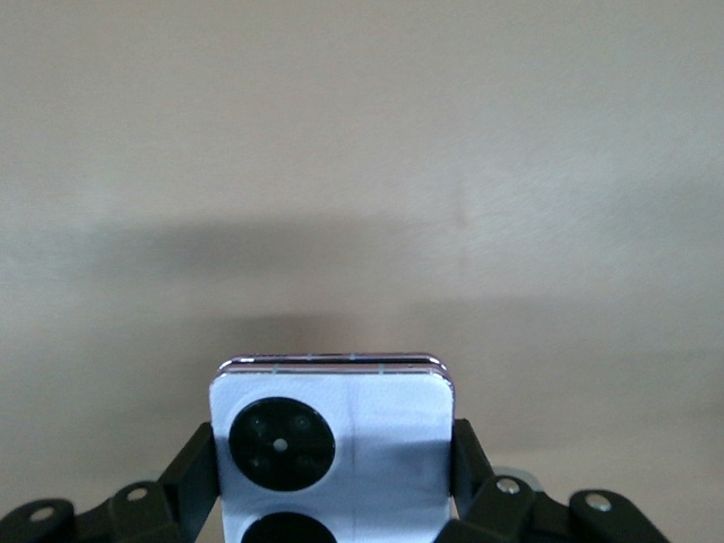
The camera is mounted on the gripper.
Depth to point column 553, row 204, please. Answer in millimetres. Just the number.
238
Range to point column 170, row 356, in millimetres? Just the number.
251
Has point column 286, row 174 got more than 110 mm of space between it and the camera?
yes
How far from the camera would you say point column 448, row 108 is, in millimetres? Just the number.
235
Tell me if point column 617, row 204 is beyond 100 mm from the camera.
yes
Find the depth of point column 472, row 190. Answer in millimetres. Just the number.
239
